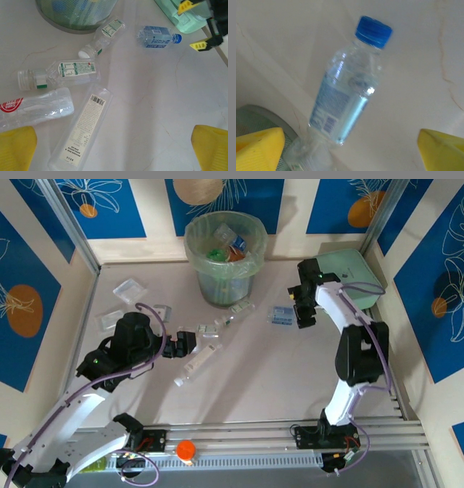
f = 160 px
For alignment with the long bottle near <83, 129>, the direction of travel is left.
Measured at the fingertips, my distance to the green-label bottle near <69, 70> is 0.240 m.
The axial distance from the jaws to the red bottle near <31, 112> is 0.141 m.
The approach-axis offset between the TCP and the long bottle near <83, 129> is 0.138 m.
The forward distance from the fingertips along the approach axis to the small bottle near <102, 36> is 0.323 m.
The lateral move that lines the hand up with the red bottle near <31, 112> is 0.138 m left.
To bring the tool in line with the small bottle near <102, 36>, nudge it left.
